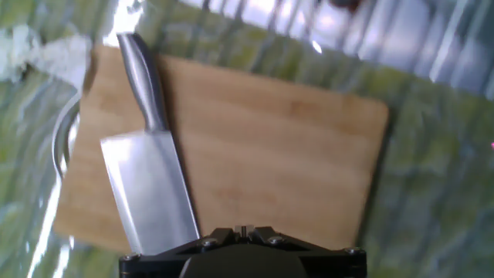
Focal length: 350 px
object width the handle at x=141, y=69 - 3.1 cm.
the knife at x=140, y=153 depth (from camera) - 38.3 cm.
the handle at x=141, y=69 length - 10.7 cm.
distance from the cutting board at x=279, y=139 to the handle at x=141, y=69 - 16.2 cm.
